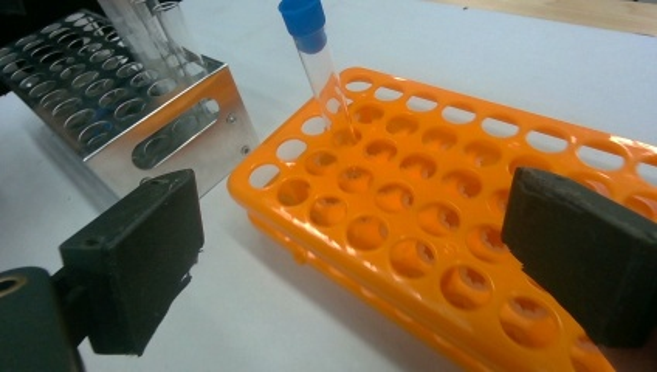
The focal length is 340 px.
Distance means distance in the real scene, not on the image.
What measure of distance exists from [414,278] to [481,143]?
0.081 m

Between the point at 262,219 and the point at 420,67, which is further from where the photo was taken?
the point at 420,67

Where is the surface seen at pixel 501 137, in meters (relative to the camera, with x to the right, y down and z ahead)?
(0.088, -0.025, 0.170)

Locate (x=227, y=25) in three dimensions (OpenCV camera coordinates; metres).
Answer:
(-0.129, -0.204, 0.428)

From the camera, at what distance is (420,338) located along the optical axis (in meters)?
0.148

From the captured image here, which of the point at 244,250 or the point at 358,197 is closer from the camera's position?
the point at 358,197

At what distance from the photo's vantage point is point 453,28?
1.084 feet

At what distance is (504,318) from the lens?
118 mm

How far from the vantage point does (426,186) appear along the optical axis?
158mm

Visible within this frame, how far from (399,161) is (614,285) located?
113mm

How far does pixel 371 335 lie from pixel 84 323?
0.135 metres

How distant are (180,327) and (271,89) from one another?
21.8cm

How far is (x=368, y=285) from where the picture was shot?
0.141 m

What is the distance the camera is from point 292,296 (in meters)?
0.188

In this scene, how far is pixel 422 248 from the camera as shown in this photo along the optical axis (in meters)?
0.141

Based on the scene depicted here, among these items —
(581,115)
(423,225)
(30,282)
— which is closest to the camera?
(30,282)

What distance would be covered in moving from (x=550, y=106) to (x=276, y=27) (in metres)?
0.303

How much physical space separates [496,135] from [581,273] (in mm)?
117

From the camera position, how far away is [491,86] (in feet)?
0.878

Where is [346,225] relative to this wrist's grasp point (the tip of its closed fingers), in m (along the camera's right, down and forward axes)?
(-0.001, 0.011, 0.040)

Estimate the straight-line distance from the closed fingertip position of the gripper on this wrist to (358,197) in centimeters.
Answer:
4.9

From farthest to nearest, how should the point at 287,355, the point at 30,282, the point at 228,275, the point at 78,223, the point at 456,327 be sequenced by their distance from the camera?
the point at 78,223, the point at 228,275, the point at 287,355, the point at 456,327, the point at 30,282

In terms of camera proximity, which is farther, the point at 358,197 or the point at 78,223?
the point at 78,223

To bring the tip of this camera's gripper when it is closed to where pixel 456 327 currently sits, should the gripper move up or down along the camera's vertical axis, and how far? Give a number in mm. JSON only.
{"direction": "down", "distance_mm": 44}

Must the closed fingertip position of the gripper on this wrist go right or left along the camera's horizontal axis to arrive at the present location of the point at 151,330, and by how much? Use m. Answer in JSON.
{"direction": "left", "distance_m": 0.046}

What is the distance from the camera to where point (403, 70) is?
30.1 cm

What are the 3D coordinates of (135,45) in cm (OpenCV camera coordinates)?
(-13.4, -9.8, 23.3)
